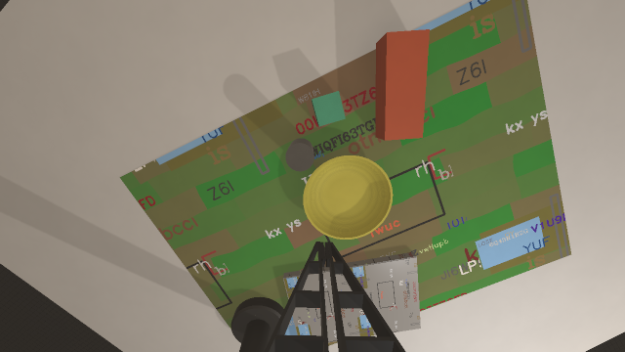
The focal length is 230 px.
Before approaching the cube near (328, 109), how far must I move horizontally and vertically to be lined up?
Right: 1.3 centimeters and up: 8.3 centimeters.
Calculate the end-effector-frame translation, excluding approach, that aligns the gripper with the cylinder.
Left: 2.1 centimeters and up: 3.2 centimeters.
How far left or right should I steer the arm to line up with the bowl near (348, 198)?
Right: 4.6 centimeters.
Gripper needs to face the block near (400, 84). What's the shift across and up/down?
Right: 9.3 centimeters and up: 10.9 centimeters.
